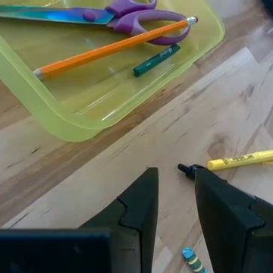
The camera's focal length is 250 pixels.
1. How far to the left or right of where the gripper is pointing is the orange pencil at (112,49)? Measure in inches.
left by 2 inches
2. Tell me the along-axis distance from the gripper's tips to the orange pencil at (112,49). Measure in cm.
approx. 10 centimeters
